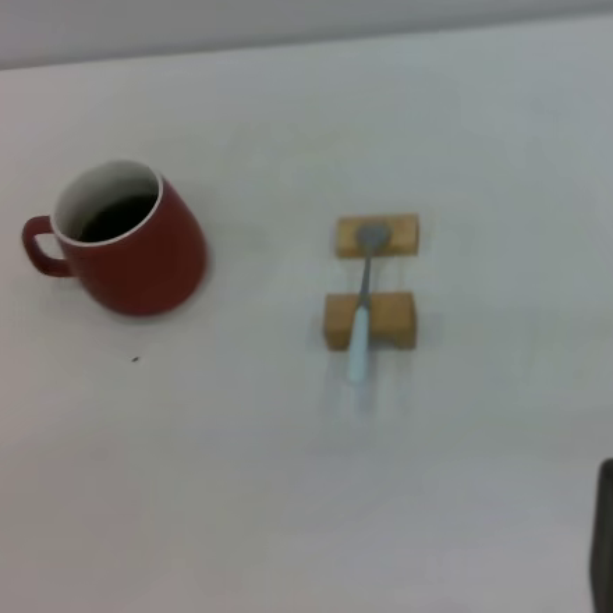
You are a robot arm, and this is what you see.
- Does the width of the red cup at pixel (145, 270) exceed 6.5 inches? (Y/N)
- N
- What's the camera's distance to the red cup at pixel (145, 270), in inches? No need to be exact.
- Its depth is about 24 inches.
